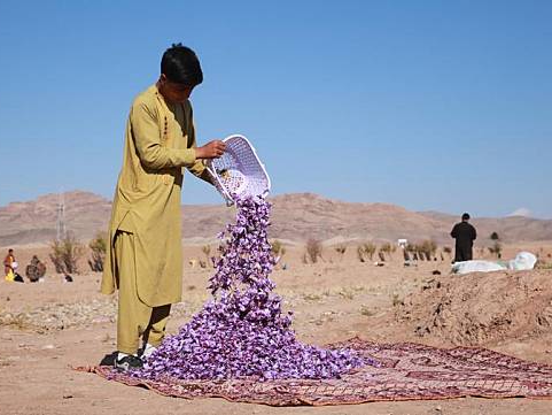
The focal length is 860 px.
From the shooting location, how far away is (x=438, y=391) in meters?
5.54

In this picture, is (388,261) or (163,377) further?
(388,261)

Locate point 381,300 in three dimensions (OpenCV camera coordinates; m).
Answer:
(1.75, 1.55, 14.43)

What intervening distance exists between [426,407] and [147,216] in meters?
2.58

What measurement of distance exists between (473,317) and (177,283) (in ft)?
11.8

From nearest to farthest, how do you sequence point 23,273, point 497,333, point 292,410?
point 292,410 < point 497,333 < point 23,273

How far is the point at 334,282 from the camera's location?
2142 cm

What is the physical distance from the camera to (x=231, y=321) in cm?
659

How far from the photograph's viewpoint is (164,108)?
6775mm

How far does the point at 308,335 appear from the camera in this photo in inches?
390

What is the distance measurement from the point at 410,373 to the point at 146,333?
2.07m

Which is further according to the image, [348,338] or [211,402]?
[348,338]

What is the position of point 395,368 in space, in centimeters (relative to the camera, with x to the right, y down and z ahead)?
(94, 127, 686)

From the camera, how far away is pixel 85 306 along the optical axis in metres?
15.2

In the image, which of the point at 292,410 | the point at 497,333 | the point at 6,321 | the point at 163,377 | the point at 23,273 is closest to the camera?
the point at 292,410

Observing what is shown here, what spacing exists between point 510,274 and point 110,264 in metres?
4.68

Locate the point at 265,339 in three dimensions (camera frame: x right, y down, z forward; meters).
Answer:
(-0.08, 0.98, 6.38)

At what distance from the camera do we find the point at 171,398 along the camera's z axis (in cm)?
552

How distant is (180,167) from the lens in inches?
266

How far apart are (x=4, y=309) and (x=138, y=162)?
9.05 m

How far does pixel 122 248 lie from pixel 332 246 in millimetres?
49386

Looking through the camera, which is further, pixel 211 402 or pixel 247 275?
pixel 247 275

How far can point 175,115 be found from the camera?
688 centimetres
